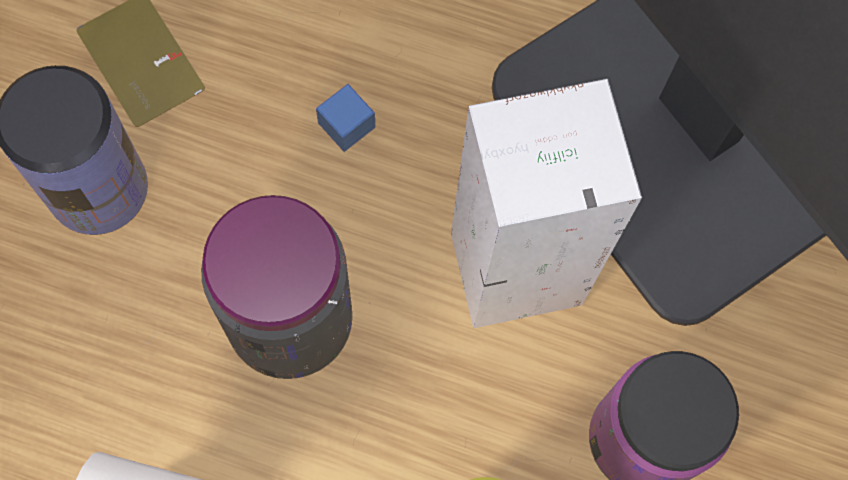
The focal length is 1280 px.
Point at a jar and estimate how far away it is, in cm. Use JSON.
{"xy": [278, 285], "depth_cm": 68.4}
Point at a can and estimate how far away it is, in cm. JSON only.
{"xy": [72, 149], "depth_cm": 71.6}
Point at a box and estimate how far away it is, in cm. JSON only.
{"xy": [540, 200], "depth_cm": 62.1}
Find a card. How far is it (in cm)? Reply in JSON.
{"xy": [140, 60], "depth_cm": 86.6}
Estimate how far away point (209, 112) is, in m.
0.857
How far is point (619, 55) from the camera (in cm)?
86.5
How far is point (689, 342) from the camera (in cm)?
81.7
